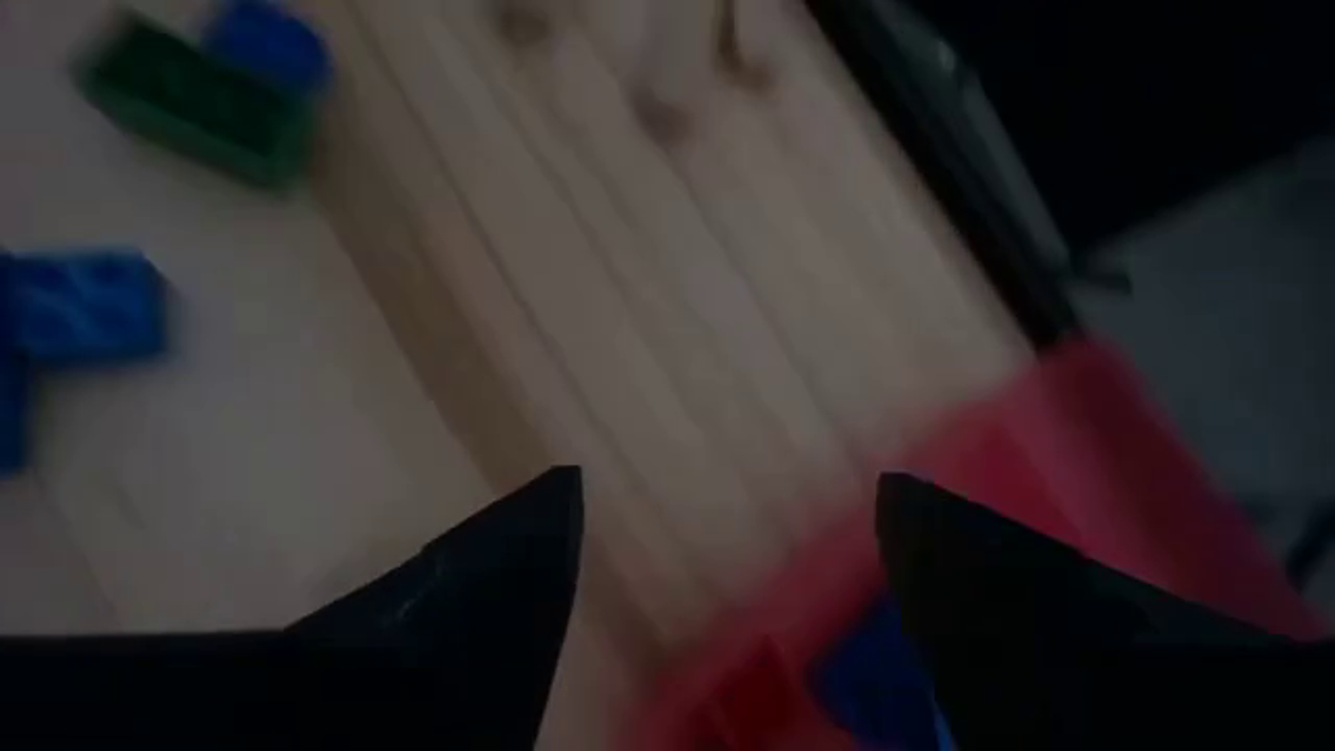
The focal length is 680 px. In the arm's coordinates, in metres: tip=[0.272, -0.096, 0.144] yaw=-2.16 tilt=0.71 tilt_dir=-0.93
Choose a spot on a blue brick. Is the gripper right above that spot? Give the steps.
Blue brick: pixel (86, 293)
Where the gripper would land: (584, 550)
Offset right in the image ≈ -0.163 m
Offset up in the image ≈ 0.074 m
Image right, in the arm's axes = (cos(yaw), sin(yaw)) = (cos(-2.16), sin(-2.16)) = (-0.556, -0.831)
Image up, in the arm's axes = (-sin(yaw), cos(yaw)) = (0.831, -0.556)
Move = offset right * image right + offset up * image up = -0.163 * (-0.556, -0.831) + 0.074 * (0.831, -0.556) = (0.152, 0.094) m
Target = tip + move = (0.272, -0.096) + (0.152, 0.094) = (0.424, -0.002) m
Distance to move = sqrt(0.152^2 + 0.094^2) = 0.179 m
Lined up (within 0.02 m)? 0.179 >= 0.02, so no
